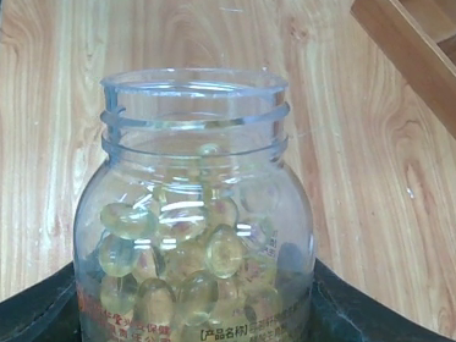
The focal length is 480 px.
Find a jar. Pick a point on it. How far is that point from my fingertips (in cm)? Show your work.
Where the fingertips would meet: at (200, 253), depth ≈ 14.9 cm
Jar: at (196, 242), depth ≈ 8.2 cm
Ahead = object depth - fingertip depth = 8.2 - 14.9 = -6.7 cm
Right of the fingertips ≈ 0.2 cm
Down from the fingertips ≈ -1.1 cm
Total distance = √(ahead² + right² + down²) = √((-6.7)² + 0.2² + (-1.1)²) = 6.8 cm
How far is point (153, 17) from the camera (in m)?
0.442
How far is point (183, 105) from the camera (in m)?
0.076
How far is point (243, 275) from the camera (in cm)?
8.4
